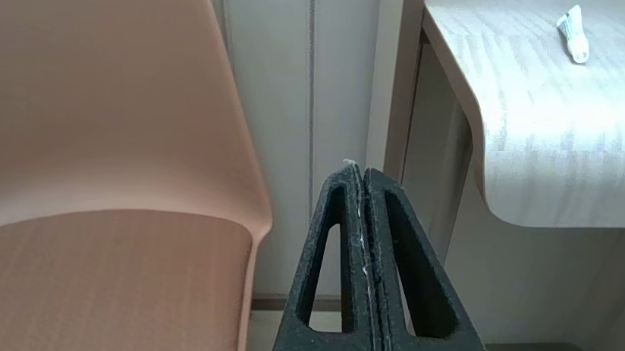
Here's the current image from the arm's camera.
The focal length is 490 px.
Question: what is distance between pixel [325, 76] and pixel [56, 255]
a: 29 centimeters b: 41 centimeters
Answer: b: 41 centimeters

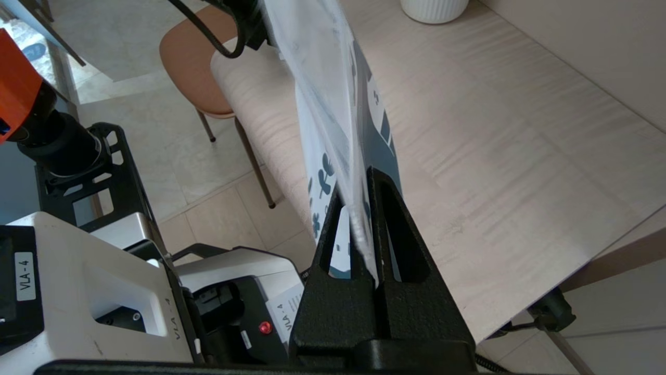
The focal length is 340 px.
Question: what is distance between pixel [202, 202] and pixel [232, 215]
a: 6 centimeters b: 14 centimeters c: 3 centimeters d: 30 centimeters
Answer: b: 14 centimeters

